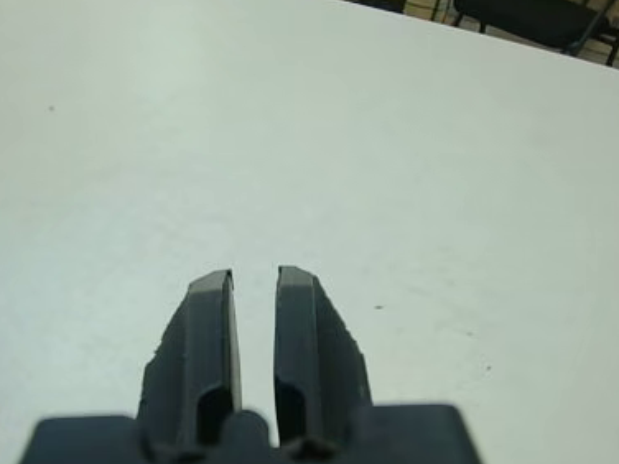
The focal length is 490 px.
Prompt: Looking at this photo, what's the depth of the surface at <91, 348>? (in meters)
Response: It's 0.169 m away.

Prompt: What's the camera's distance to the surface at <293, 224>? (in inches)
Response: The depth is 9.8 in.

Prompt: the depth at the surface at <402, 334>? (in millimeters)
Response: 200 mm from the camera.

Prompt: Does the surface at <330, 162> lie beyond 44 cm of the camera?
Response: no

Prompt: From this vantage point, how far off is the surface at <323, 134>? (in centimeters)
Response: Depth: 33.1 cm.

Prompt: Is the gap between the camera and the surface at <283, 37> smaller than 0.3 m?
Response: no

